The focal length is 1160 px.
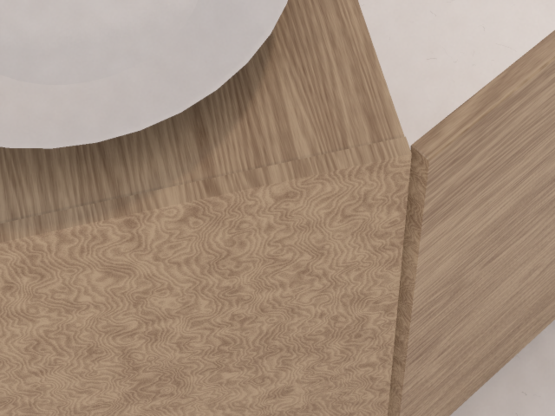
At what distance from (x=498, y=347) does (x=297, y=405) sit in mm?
230

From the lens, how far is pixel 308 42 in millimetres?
666

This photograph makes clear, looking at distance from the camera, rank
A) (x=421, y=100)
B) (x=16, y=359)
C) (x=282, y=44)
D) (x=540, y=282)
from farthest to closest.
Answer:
1. (x=421, y=100)
2. (x=540, y=282)
3. (x=16, y=359)
4. (x=282, y=44)

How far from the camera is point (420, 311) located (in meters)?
0.795

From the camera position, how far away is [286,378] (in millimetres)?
846

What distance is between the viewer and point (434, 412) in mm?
1033

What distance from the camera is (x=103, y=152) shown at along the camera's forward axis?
2.081 feet

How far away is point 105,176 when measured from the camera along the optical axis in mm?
626

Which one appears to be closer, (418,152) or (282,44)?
(418,152)

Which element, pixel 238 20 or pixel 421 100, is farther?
pixel 421 100

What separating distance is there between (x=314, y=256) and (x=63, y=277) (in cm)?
14.9

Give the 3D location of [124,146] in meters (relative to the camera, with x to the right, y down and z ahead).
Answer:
(-0.084, -0.033, 0.635)

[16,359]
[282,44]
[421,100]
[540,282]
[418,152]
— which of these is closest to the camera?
[418,152]

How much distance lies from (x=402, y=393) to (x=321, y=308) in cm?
18.3

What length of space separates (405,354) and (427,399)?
15.1 centimetres

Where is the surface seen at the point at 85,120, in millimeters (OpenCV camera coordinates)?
(-103, -47, 625)

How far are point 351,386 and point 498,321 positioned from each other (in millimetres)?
159

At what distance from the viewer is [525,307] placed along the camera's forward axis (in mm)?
1008

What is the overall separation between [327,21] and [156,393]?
300 mm

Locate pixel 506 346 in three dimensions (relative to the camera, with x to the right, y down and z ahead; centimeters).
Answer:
(20.8, 12.6, 105.6)

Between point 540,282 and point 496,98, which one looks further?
point 540,282

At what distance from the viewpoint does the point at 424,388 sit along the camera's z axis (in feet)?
3.108

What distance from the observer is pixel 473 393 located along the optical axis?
3.584 ft
